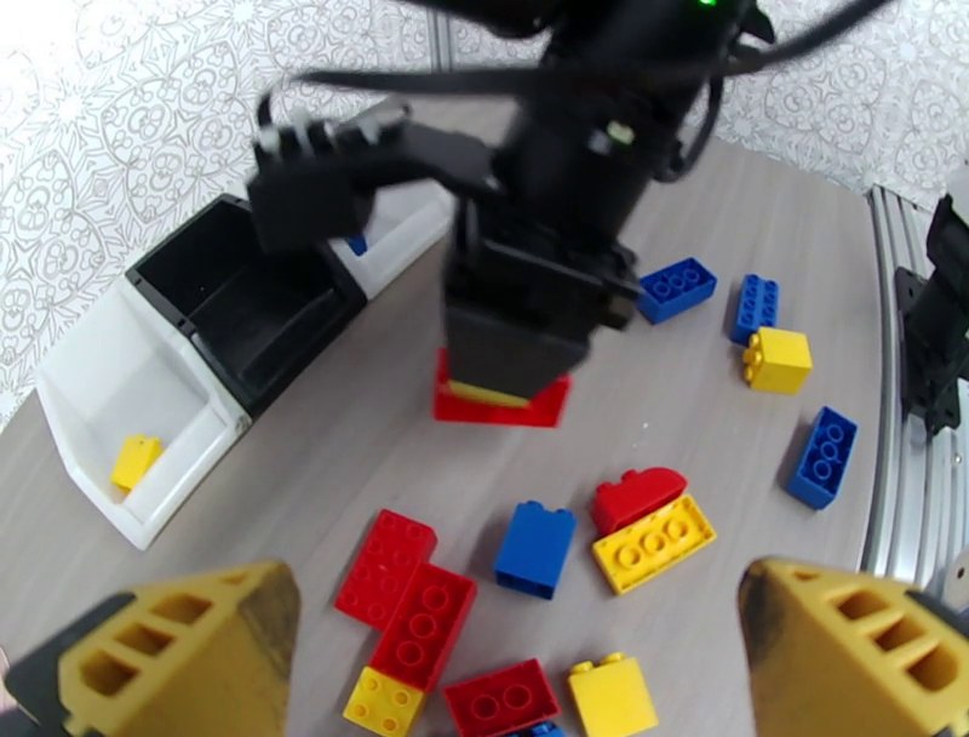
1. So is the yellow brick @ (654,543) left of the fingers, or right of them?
Right.
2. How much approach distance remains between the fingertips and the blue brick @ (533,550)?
10.4 cm.
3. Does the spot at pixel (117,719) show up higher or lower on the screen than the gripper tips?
Lower.
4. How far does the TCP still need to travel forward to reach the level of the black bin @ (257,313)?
29.9 cm.
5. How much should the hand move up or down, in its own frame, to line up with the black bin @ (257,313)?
Down: 6.3 cm.
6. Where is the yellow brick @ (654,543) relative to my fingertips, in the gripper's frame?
Right: 7.7 cm / down: 12.4 cm / forward: 11.8 cm.
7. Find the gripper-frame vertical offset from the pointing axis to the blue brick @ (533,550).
Down: 10.8 cm.
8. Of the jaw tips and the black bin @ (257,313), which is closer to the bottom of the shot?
The jaw tips.
